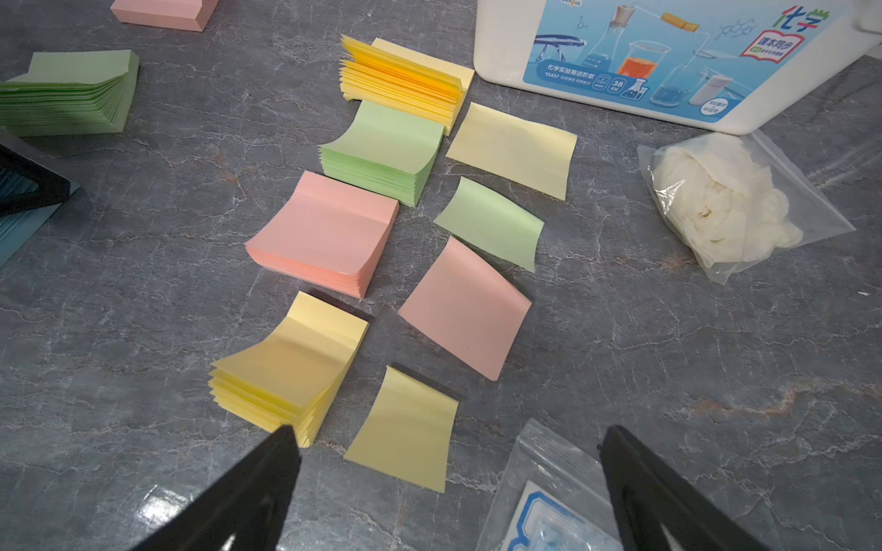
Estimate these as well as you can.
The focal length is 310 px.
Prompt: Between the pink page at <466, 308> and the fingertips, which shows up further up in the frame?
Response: the pink page at <466, 308>

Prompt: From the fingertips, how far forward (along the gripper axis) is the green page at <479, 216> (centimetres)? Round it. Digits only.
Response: 18

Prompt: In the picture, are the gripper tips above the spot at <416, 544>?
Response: yes

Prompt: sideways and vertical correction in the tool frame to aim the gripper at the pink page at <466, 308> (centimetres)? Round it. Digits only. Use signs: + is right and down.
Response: (1, 4)

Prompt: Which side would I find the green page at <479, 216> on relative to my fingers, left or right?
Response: right

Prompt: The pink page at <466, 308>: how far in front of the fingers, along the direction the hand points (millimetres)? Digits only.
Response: 123

